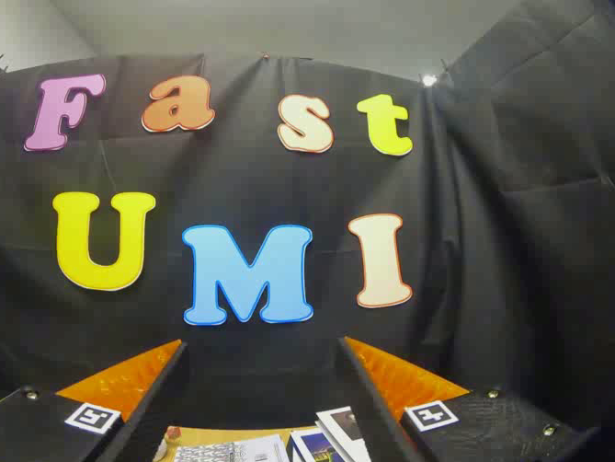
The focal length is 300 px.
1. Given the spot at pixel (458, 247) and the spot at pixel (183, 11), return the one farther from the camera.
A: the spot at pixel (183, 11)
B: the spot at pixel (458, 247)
A
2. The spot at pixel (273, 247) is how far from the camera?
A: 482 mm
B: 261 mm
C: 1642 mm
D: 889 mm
D
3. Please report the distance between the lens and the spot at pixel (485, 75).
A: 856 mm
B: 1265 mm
A
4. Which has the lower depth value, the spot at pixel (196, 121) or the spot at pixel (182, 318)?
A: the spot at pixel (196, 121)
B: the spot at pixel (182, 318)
B
